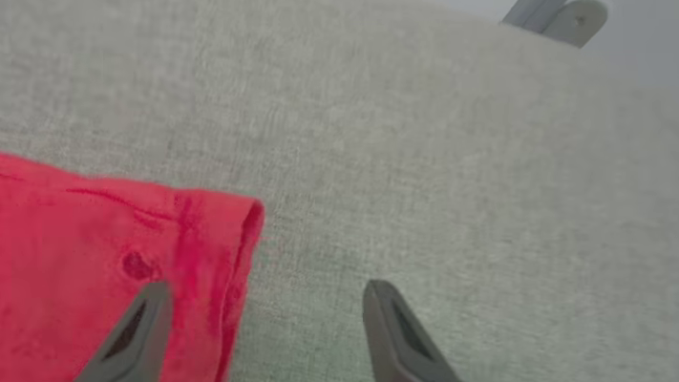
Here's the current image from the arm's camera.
Between the surface at <43, 370> and the surface at <351, 210>, what's the distance?
about 106mm
Measure how far the surface at <592, 358> and the surface at <16, 220> are from each other.
about 190mm
Estimate the distance that separates the surface at <49, 180> and the surface at <431, 90>.
about 150mm
Tell me how far into the scene the surface at <49, 180> sits, measured from the camera.
about 131mm
What depth would a depth sensor at the camera report for the surface at <43, 370>?
about 110mm
So how far away from us is the surface at <592, 358> in this picture?
about 172mm
